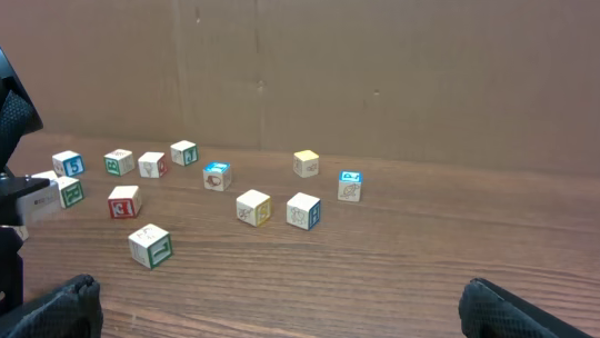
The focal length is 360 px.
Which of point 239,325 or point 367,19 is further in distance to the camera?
point 367,19

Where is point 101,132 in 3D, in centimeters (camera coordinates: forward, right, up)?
(70.7, -39.7, 7.2)

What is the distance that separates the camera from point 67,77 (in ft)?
2.183

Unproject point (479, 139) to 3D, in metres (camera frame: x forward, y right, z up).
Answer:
(0.588, 0.290, 0.048)

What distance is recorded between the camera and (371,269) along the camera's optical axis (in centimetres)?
37.6

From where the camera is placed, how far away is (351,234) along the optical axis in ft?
1.415

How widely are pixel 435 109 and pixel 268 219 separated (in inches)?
12.80

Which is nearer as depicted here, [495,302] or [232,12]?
[495,302]

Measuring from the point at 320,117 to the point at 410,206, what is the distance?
0.218 m

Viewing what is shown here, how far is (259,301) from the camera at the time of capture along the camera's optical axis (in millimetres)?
334

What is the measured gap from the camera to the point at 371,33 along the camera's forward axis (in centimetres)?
54.4

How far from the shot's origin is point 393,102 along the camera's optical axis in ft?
1.918

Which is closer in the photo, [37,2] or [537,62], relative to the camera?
[537,62]

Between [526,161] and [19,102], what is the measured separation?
65.7 centimetres

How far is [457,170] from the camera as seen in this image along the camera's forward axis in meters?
0.594

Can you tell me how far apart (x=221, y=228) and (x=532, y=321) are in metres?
0.391

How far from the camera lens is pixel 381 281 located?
1.181 ft
